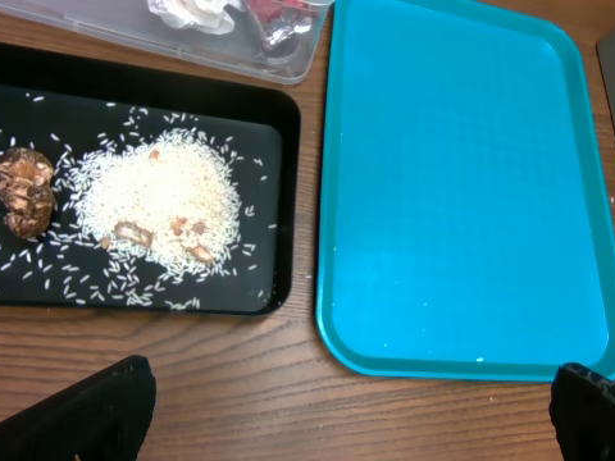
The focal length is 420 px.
To grasp the black tray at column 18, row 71, the jaws have to slide left.
Judging by the wrist camera, the tool tip reaches alignment with the black tray by moving up.
The axial distance from the jaws to the black tray is 26 cm.
